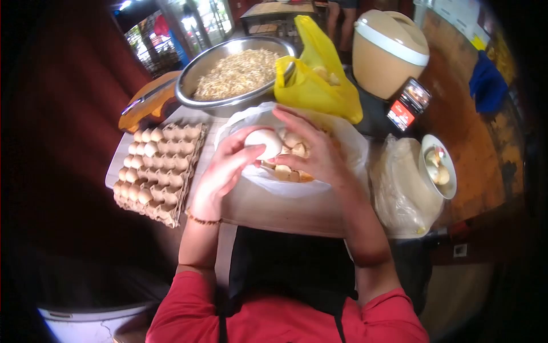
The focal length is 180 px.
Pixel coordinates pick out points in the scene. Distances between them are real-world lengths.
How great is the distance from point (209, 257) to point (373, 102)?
60.5 centimetres

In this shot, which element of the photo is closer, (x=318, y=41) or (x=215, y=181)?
(x=215, y=181)

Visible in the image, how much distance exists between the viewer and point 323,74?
443 millimetres

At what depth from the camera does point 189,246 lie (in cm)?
28.7

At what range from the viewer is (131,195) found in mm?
380

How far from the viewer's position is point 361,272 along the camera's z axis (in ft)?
0.90

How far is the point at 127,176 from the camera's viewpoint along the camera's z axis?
1.331 feet

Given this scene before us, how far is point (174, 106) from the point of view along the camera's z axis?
0.58m

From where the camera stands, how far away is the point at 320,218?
1.109 feet

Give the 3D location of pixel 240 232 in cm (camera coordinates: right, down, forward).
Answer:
(-10.5, 21.7, 58.9)

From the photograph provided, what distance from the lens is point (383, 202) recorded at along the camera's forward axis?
12.25 inches

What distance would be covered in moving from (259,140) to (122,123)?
0.72m

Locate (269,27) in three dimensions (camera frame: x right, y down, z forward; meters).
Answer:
(-0.009, -1.658, 1.505)

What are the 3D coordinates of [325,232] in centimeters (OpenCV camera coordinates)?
(11.0, 12.2, 32.5)

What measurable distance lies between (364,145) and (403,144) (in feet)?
0.33

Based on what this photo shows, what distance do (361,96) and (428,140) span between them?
25.9 centimetres

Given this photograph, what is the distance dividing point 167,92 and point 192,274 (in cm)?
65.6

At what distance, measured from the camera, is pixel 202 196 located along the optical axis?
0.26 meters

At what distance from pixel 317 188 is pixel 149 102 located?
69.5 cm
